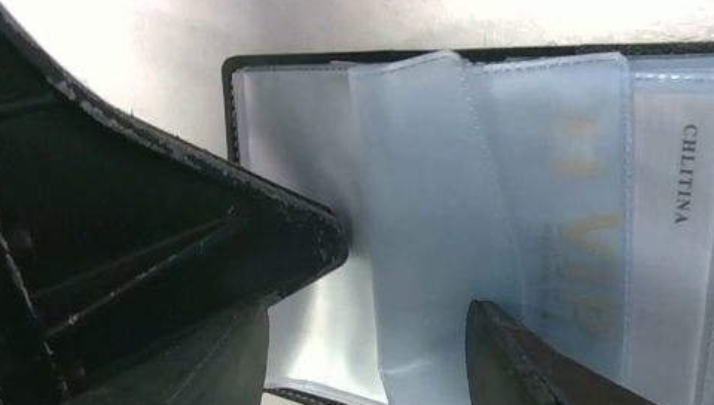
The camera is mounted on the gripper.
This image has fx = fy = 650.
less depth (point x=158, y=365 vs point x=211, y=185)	Point x=158, y=365.
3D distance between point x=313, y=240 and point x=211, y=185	3.2 cm.
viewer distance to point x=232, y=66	19.2 cm.
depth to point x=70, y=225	12.5 cm.
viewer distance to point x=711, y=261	12.1 cm.
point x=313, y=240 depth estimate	16.3 cm.
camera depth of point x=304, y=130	17.8 cm.
